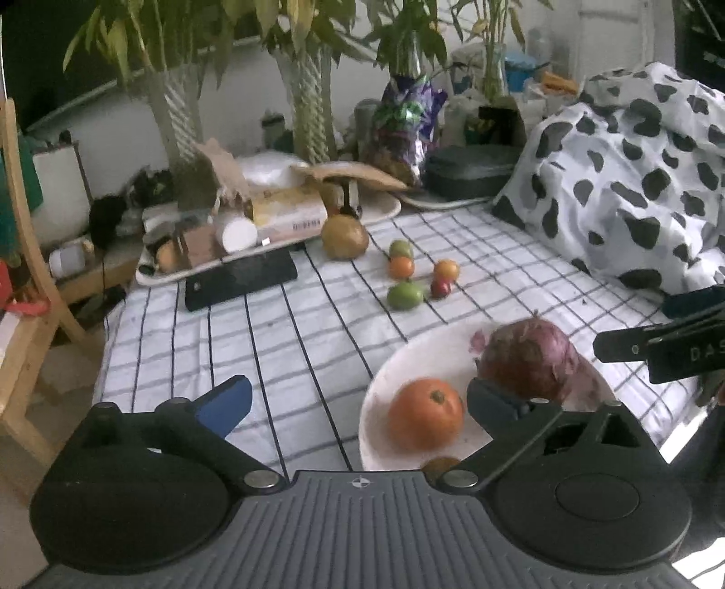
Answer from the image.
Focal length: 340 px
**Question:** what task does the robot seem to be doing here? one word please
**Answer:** sorting

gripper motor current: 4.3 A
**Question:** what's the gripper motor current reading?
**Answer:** the gripper motor current is 4.3 A.

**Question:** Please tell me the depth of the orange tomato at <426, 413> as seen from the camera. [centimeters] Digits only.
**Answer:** 19.7

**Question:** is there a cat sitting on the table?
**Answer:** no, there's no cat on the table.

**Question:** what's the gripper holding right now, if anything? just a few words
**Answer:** nothing, it's open

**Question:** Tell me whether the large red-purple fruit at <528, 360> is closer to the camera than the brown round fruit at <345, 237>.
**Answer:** yes

